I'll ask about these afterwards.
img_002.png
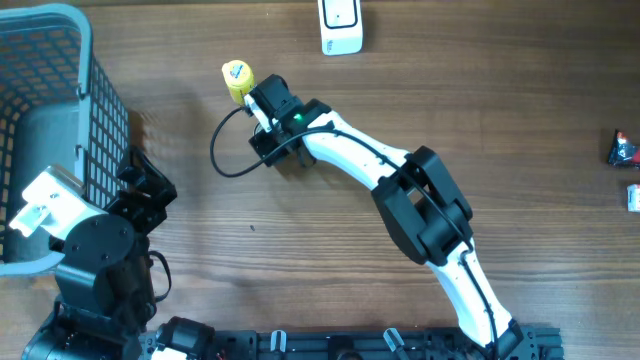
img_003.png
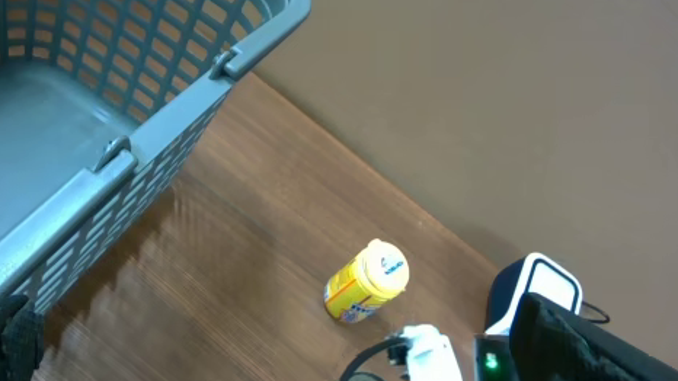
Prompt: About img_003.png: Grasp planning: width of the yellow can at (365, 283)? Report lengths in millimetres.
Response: 53 mm

